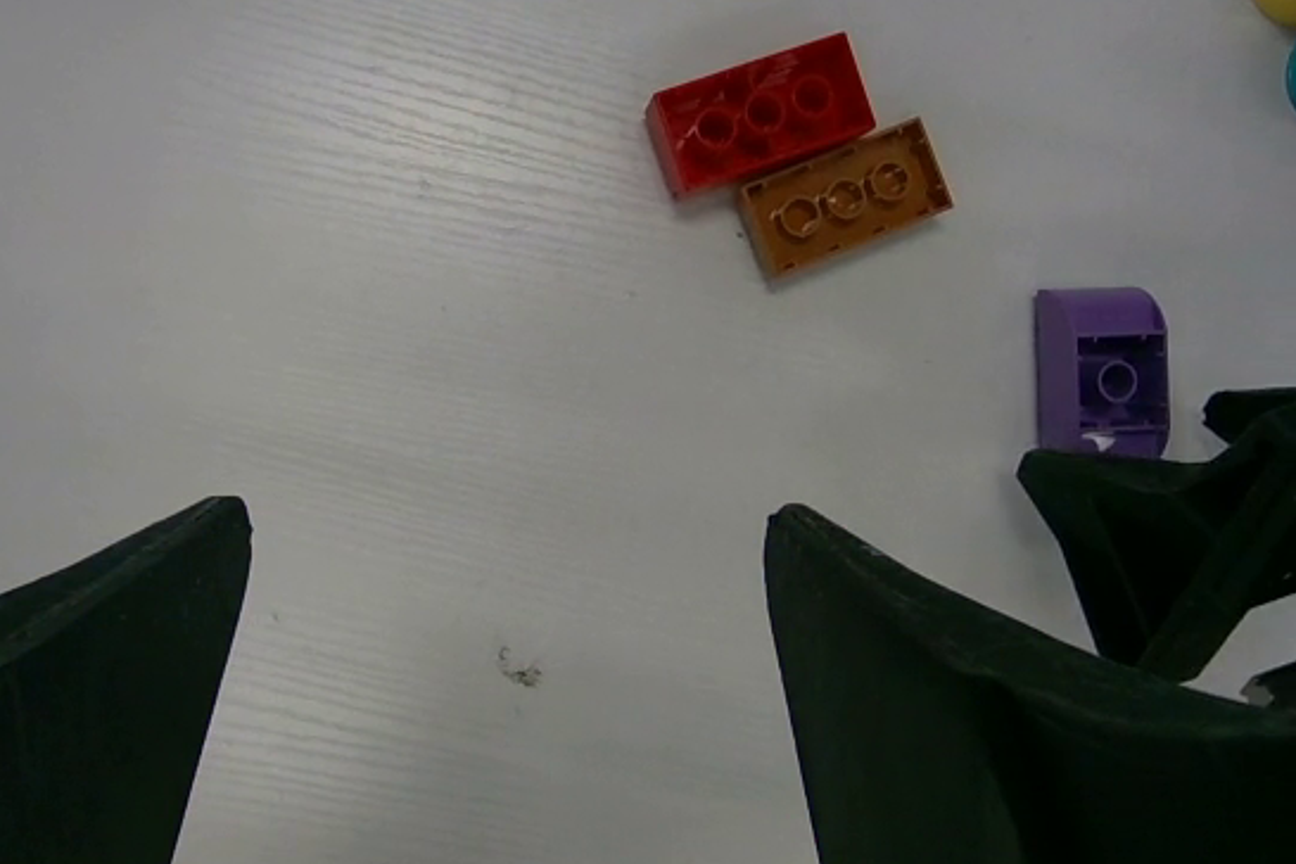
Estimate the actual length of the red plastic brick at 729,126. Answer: about 6.7 cm
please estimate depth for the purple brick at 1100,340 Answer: about 29.1 cm
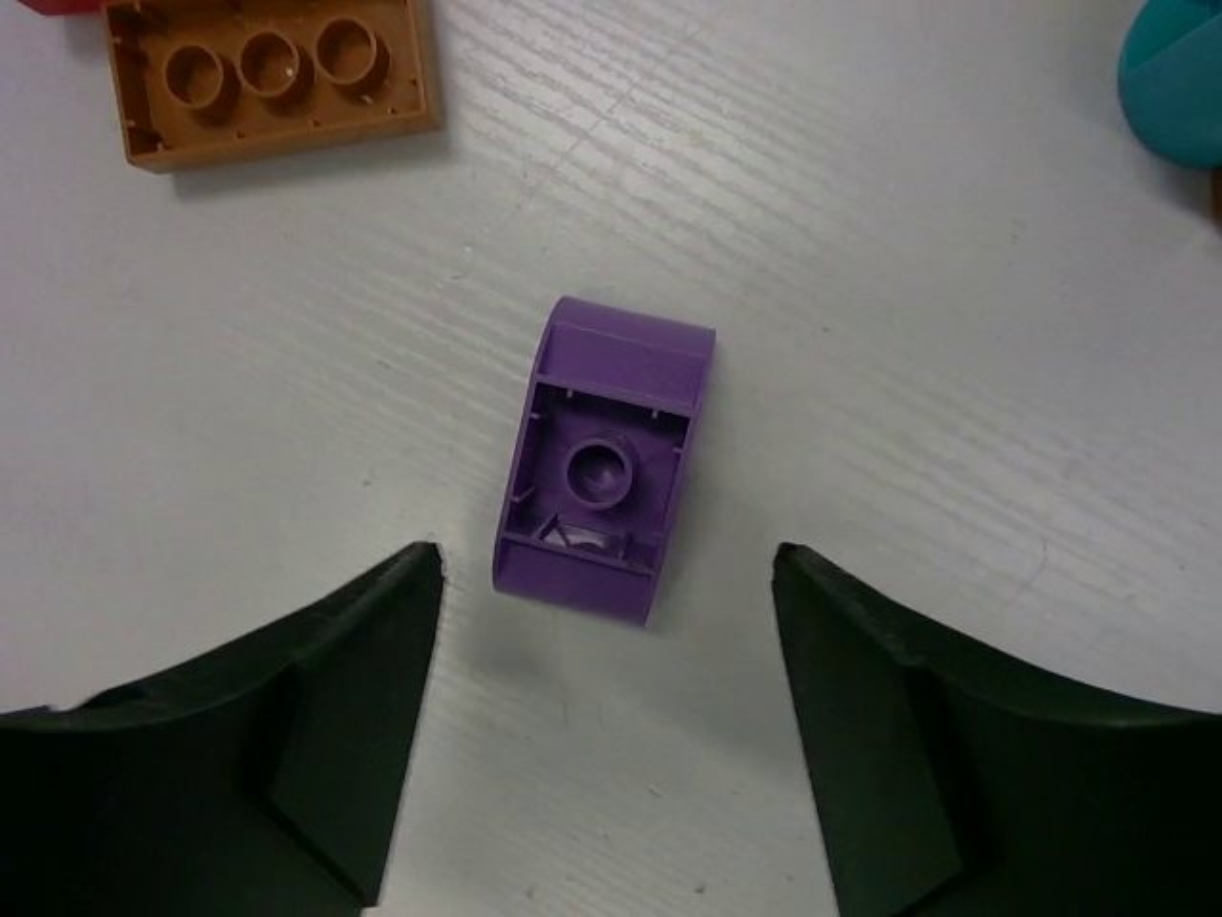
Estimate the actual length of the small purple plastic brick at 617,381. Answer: about 5.7 cm
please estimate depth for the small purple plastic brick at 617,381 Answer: about 13.8 cm
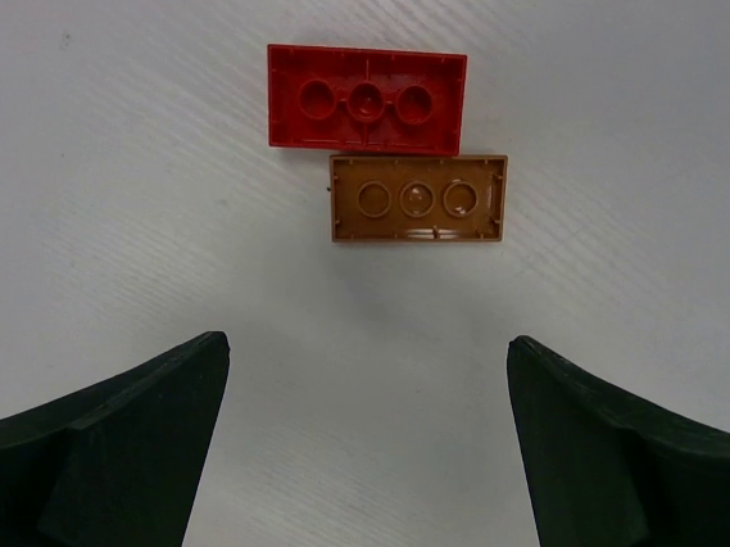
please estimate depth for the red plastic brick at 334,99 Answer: about 16.1 cm
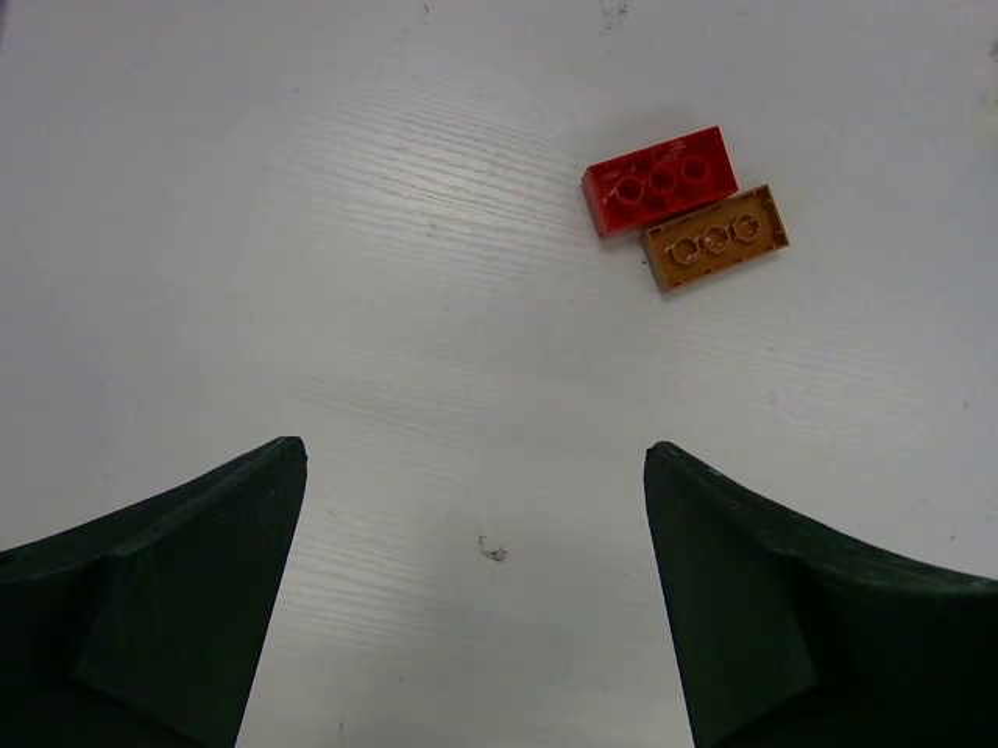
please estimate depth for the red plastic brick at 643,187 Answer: about 27.6 cm
